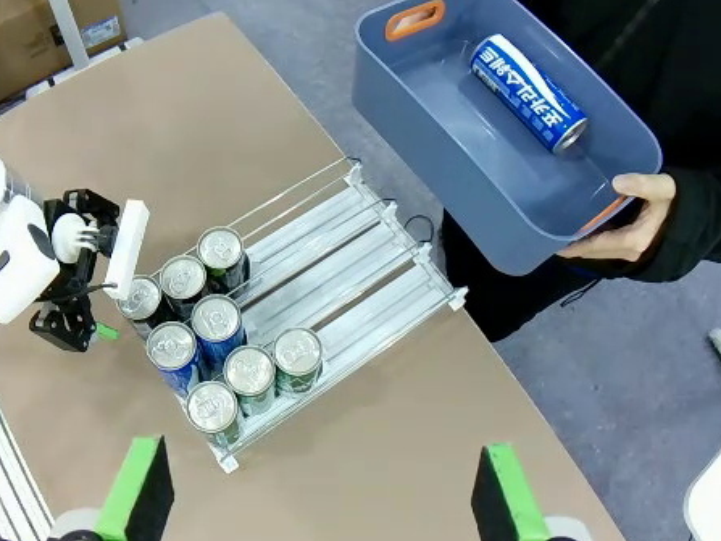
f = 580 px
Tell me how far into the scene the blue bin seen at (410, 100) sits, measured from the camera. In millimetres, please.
About 494mm.
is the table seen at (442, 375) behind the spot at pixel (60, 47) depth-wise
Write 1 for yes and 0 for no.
0
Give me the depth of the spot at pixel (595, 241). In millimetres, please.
About 506mm.
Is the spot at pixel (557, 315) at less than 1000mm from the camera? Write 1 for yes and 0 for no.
0
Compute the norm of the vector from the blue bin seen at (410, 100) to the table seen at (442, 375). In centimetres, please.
About 37.4cm.
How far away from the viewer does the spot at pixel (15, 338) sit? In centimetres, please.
About 67.5cm.
